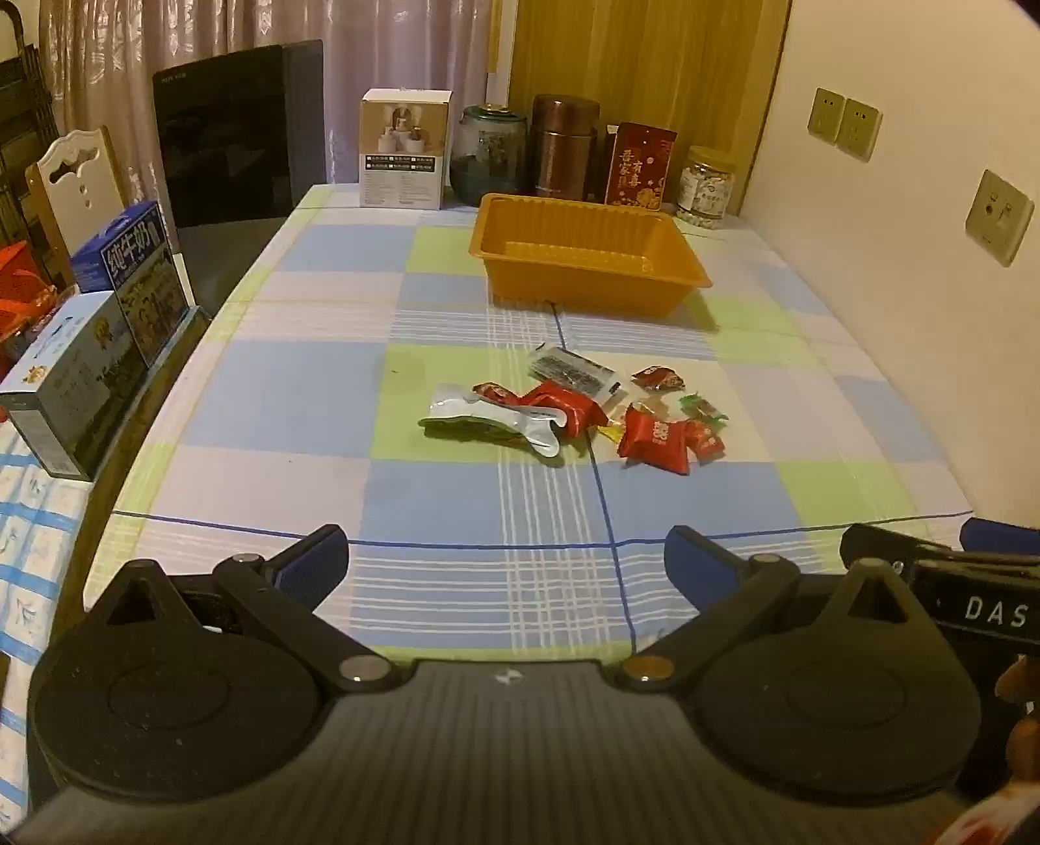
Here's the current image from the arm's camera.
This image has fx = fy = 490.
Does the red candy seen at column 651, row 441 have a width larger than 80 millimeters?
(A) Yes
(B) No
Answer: B
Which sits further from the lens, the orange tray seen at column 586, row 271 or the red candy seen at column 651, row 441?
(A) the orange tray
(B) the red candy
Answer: A
